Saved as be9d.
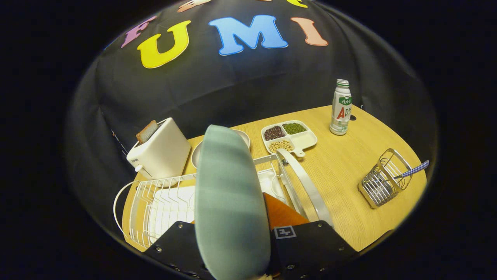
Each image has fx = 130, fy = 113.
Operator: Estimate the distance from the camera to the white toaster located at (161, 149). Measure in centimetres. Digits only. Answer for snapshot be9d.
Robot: 27.4
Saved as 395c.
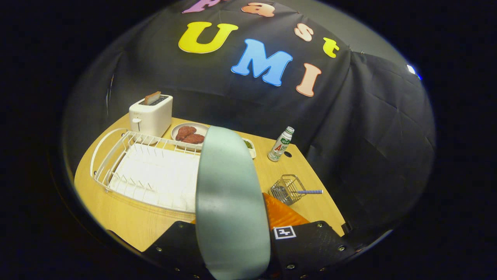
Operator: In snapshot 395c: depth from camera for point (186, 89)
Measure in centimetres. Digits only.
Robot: 60.9
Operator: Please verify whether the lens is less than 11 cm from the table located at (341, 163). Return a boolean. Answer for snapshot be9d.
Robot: False
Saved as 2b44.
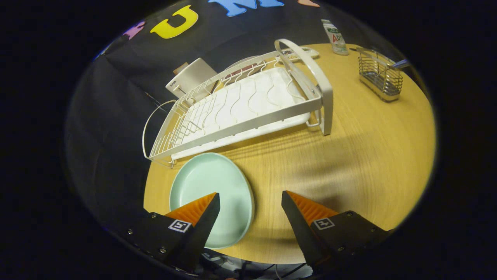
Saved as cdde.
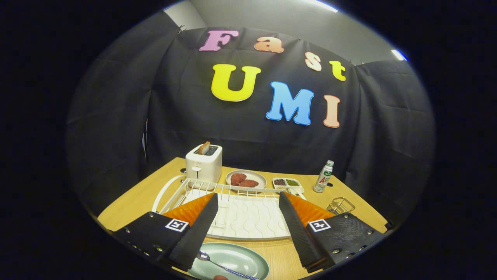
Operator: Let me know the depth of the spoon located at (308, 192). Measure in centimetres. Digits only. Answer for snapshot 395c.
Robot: 34.0
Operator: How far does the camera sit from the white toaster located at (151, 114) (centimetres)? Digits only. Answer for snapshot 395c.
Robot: 31.2
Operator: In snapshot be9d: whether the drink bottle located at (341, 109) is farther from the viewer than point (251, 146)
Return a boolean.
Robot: False
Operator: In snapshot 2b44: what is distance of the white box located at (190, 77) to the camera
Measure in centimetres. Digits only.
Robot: 33.3
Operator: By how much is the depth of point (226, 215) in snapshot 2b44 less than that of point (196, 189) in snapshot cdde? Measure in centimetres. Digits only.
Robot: 27.0
